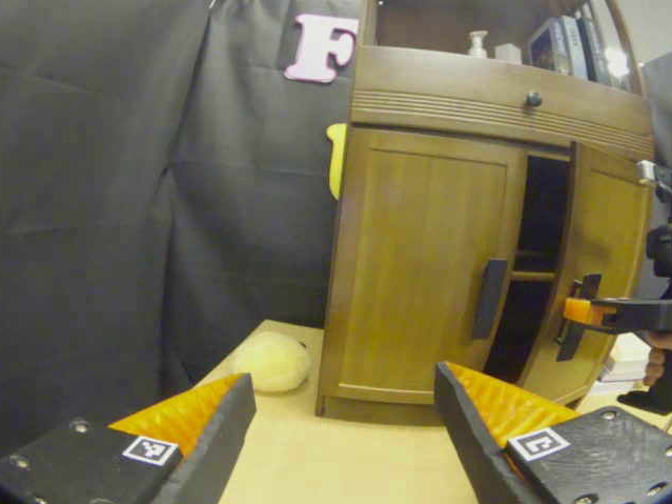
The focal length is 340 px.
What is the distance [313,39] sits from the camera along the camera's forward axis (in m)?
1.17

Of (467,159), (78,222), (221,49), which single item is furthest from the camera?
(221,49)

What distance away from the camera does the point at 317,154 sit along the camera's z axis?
1244mm

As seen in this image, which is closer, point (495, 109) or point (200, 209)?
point (495, 109)

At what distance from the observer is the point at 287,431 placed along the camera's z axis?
0.65 metres

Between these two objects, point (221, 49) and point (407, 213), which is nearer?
point (407, 213)

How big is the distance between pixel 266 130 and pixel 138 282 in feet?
2.69

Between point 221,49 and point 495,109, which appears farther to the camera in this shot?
point 221,49

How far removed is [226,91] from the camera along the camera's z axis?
1191 mm

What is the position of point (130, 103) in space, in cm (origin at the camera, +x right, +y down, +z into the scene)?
(-71.4, -54.7, 88.8)

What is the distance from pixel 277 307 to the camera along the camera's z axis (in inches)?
52.60

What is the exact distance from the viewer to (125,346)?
0.99m

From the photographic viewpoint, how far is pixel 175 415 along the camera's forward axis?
0.373ft

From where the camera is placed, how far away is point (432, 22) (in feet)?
2.69

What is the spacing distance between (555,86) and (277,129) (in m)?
1.03

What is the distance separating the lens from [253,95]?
47.75 inches

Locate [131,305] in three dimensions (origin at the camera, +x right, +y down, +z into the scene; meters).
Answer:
(-0.707, 0.239, 1.011)

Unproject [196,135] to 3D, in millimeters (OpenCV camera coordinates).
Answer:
(-572, -519, 1197)

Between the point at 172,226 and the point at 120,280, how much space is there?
0.36 meters

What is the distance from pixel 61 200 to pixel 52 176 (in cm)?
8.8

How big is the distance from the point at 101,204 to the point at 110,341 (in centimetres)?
52.8

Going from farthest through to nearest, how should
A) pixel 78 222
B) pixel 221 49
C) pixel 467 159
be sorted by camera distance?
pixel 221 49, pixel 78 222, pixel 467 159

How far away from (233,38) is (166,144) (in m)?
0.66
